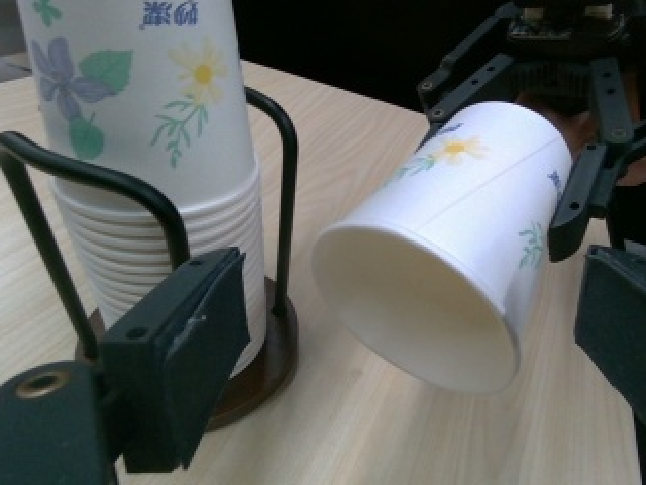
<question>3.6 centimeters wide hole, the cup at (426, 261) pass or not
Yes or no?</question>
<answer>no</answer>
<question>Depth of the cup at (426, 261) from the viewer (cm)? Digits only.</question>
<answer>10.4</answer>
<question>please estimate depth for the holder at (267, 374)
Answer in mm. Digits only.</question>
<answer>215</answer>
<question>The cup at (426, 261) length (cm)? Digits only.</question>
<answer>9.3</answer>
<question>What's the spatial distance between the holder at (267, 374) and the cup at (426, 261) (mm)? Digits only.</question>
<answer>141</answer>
